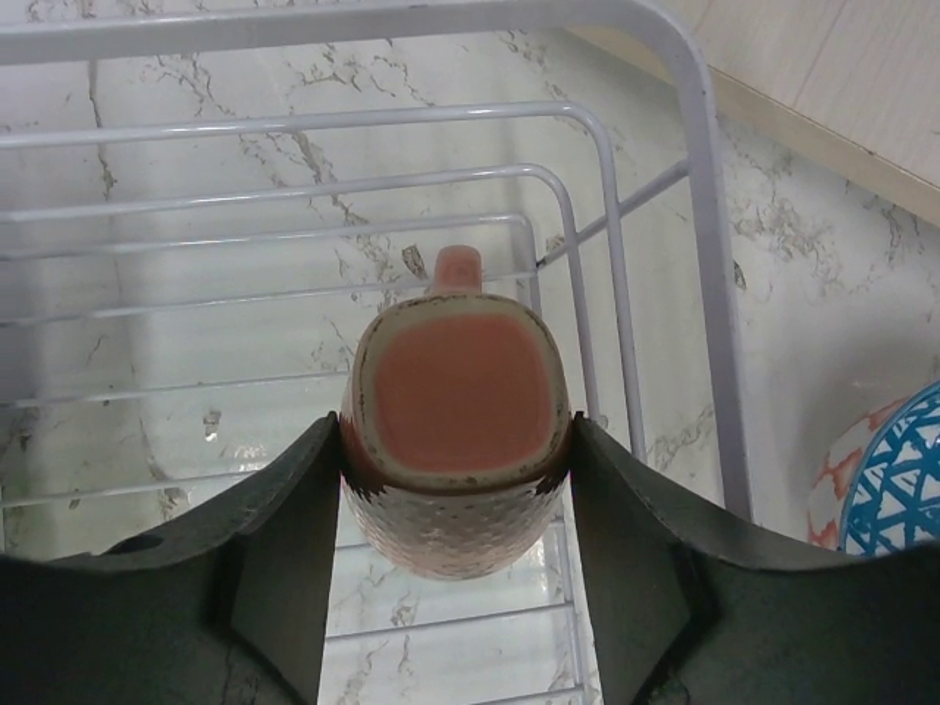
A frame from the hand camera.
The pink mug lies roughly 2.9cm from the fingertips.
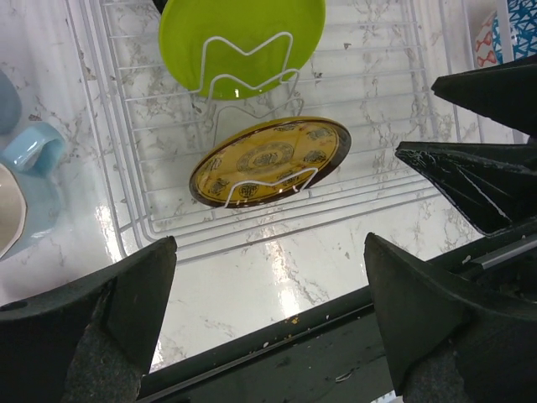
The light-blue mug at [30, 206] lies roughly 17.9cm from the fingertips.
